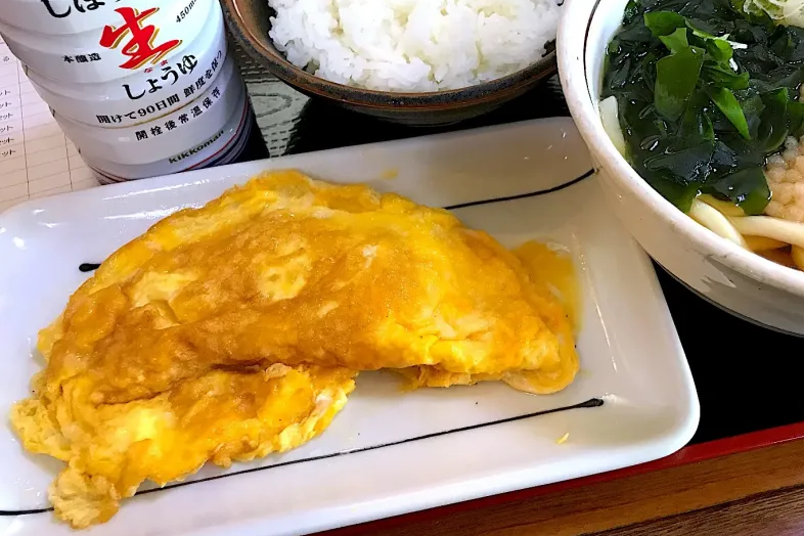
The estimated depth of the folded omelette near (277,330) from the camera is 11.8 inches.
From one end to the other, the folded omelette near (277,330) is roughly 6.6 inches.
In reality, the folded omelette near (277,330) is 3.0 inches wide.
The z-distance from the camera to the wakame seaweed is 12.0 inches.
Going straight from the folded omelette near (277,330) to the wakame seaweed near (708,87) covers 5.7 inches.
